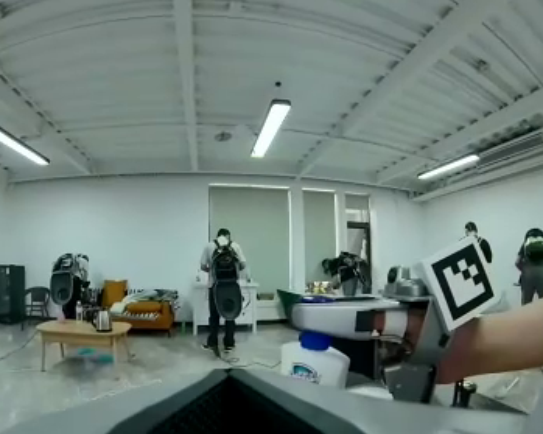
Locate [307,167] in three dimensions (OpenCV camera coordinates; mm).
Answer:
(640, -885, 4288)

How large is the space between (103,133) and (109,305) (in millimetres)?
2750

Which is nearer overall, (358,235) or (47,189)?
(47,189)

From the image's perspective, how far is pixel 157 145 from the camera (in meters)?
3.402

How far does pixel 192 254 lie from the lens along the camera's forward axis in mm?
3950

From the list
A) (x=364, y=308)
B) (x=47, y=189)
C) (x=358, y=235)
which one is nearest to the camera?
(x=364, y=308)

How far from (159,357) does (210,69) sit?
318.5cm

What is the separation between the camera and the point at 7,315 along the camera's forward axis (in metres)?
2.209

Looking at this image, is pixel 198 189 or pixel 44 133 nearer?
pixel 44 133

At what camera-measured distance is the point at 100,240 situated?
3485 mm

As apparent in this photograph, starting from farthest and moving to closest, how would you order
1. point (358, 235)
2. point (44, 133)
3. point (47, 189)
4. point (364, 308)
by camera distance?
point (358, 235), point (47, 189), point (44, 133), point (364, 308)

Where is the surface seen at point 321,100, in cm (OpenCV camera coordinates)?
(61.1, -137.7, 275.9)

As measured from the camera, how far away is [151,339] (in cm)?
275.5

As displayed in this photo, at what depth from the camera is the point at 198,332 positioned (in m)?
3.301

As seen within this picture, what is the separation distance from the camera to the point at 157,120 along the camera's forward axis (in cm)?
279.4

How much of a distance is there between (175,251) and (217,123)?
7.376 ft

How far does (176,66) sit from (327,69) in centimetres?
145.0

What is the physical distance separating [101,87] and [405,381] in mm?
3045

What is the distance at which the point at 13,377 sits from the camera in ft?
3.379

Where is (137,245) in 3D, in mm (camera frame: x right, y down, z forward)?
(-2335, 445, 3684)

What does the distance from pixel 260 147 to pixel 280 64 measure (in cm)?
111.9

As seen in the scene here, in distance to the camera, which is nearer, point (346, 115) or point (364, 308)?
point (364, 308)

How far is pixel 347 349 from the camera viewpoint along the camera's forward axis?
0.238m
